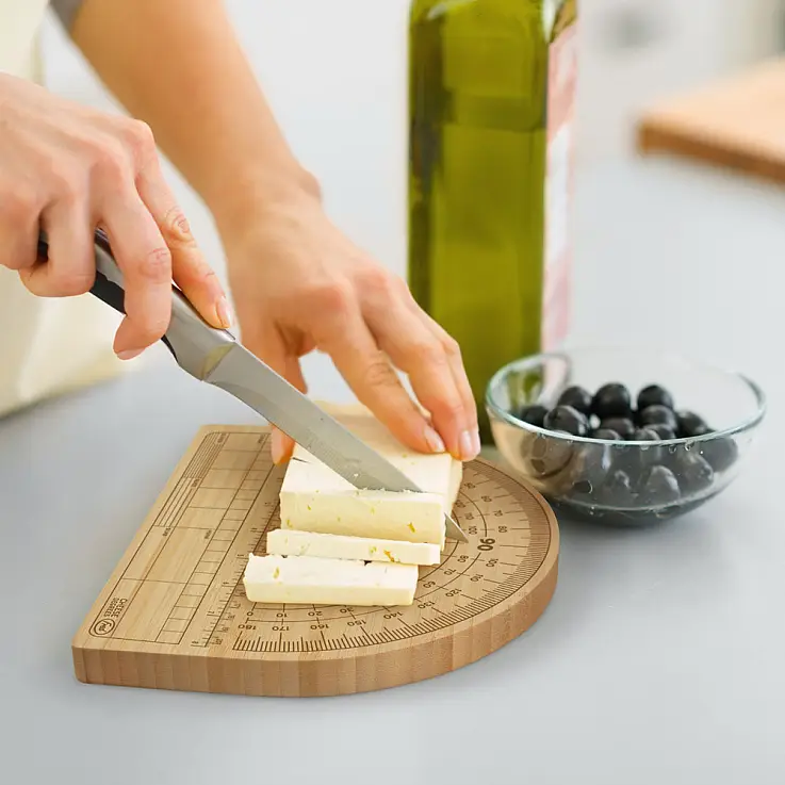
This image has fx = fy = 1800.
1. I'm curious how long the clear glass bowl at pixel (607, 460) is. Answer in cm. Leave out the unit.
11.2
